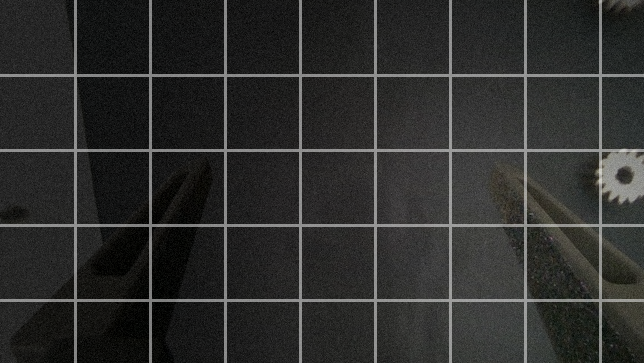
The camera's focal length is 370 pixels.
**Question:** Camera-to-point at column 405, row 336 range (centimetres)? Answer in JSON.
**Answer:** {"value_cm": 33.7}

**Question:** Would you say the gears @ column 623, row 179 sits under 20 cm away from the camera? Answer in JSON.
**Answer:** {"value": false}

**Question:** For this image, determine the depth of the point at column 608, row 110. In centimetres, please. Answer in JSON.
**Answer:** {"value_cm": 31.6}

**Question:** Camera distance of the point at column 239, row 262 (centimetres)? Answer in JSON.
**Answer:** {"value_cm": 35.0}

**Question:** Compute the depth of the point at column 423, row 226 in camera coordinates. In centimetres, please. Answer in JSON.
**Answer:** {"value_cm": 33.3}

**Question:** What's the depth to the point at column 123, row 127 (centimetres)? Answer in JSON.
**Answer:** {"value_cm": 35.6}

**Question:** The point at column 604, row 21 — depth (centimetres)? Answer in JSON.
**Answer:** {"value_cm": 31.5}

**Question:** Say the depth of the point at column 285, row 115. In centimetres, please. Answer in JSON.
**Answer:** {"value_cm": 34.2}

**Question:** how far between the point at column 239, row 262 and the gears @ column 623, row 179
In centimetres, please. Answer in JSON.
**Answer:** {"value_cm": 34.2}

